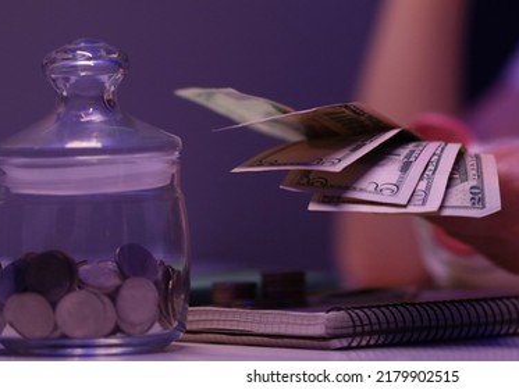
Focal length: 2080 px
| the spiral notebook distance from viewpoint (inches) | 42.3 |
